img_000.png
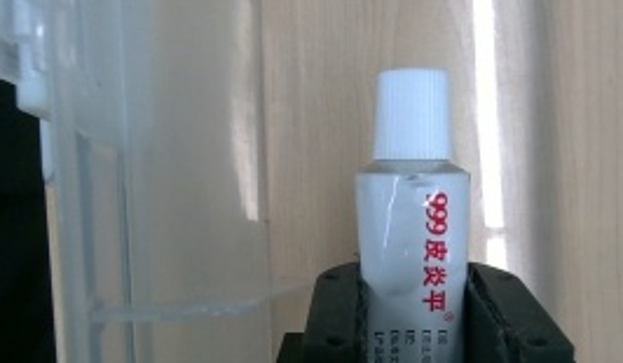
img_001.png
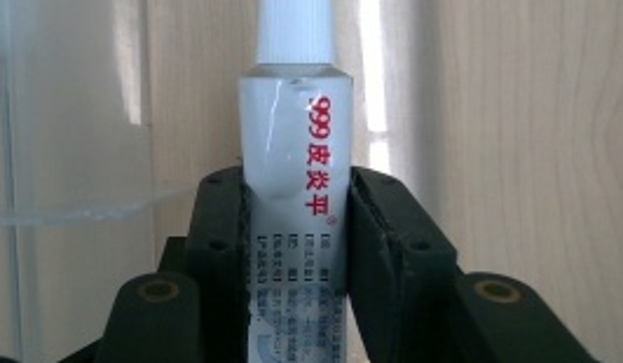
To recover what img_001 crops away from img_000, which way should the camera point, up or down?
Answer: up
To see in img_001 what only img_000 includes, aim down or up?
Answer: up
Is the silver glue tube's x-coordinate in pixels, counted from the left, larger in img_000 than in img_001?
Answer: yes
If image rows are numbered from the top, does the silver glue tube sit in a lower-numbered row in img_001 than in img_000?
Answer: yes
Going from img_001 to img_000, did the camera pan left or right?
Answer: left
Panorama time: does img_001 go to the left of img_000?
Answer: no
